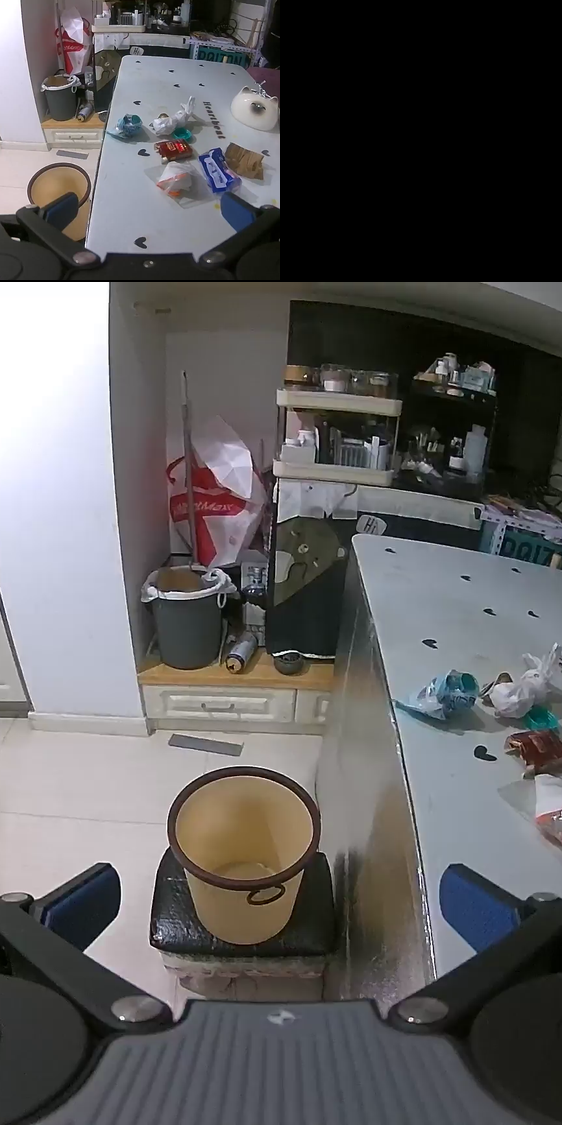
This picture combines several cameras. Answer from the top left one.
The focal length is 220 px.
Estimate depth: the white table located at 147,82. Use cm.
88.2 centimeters
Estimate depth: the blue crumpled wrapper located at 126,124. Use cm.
56.8 centimeters
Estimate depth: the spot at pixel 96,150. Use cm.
160.4 centimeters
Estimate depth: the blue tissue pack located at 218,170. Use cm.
44.8 centimeters
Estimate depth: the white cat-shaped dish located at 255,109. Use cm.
62.8 centimeters
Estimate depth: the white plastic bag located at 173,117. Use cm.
60.3 centimeters
